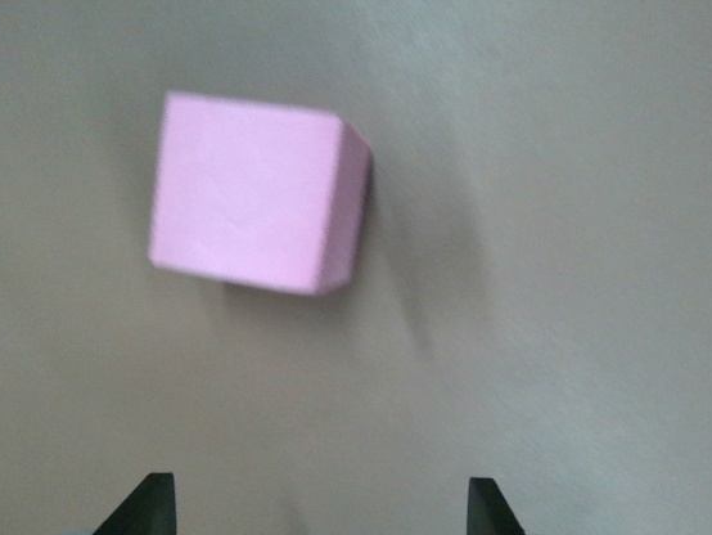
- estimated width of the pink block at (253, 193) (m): 0.085
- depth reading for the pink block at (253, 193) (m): 0.172
